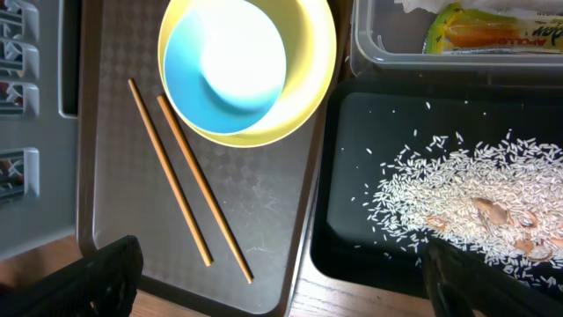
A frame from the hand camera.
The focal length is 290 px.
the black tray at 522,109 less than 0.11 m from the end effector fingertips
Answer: no
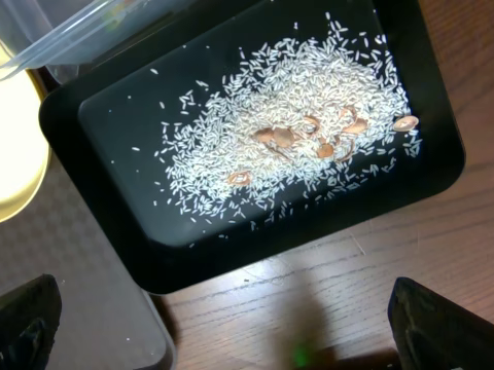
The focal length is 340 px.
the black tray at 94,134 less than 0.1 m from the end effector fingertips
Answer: no
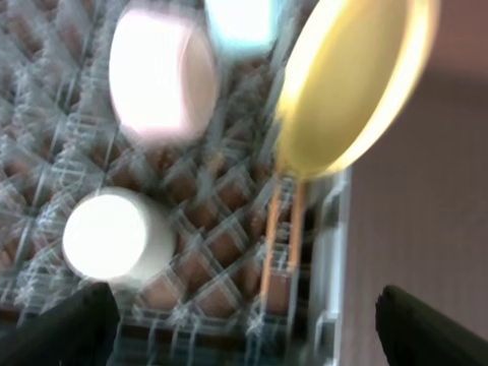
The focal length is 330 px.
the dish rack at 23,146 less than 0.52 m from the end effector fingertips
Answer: yes
